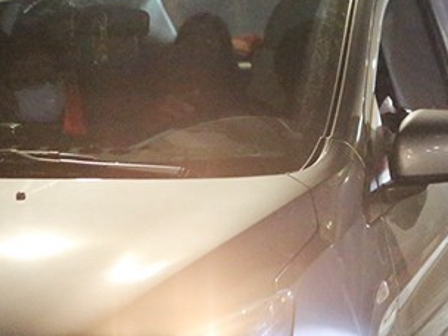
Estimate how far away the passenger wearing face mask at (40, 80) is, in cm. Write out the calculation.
Opposite edges: (40, 38), (40, 124)
Real span ≈ 23.6 cm
Span in pixels = 124 − 38 = 86 px
Focal length ≈ 1630 px
Depth = focal length × real span / span in pixels = 1630 × 23.6 / 86 = 447.3 cm
